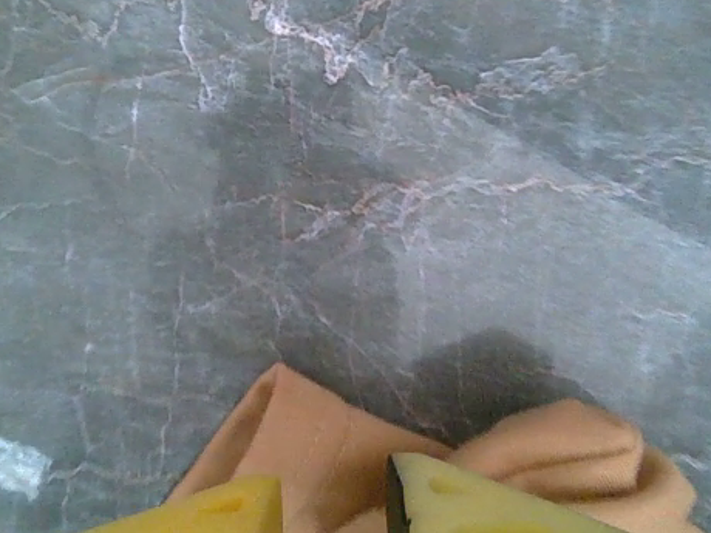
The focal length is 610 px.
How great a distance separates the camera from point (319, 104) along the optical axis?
0.119 metres

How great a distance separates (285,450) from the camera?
0.399 feet

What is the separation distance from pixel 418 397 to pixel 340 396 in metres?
0.017

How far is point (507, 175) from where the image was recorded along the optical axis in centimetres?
12.7

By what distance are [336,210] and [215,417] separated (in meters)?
0.052

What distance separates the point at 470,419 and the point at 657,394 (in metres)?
0.044

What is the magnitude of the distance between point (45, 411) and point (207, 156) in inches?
2.53

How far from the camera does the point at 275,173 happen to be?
12.0 centimetres

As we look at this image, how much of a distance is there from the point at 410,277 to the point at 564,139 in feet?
0.139

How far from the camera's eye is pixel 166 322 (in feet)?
0.408

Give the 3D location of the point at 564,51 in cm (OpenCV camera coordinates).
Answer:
(4.2, -4.3, 12.3)

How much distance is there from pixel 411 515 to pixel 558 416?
0.069 m

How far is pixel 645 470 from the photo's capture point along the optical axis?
0.131 m

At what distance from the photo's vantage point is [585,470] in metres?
0.124

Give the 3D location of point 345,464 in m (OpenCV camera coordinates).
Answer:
(-0.002, 0.039, 0.121)

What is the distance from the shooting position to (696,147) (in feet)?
0.428

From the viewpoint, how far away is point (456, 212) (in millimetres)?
127

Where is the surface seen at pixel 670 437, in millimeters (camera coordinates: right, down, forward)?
(74, 40, 146)

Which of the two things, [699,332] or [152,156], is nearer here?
[152,156]

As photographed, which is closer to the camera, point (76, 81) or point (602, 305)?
point (76, 81)

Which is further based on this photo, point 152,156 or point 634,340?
point 634,340
